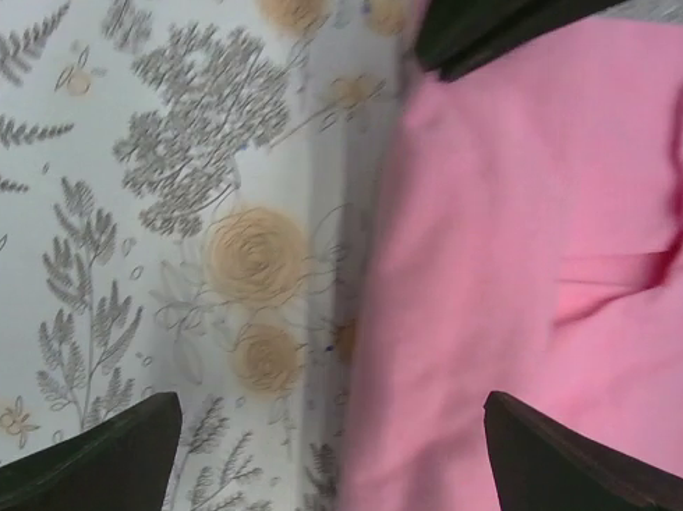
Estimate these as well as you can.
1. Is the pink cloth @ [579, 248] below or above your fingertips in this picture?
above
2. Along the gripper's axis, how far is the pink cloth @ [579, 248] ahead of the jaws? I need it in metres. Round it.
around 0.11 metres
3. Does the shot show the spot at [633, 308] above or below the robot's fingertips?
above
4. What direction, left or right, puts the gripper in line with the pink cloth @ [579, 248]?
right
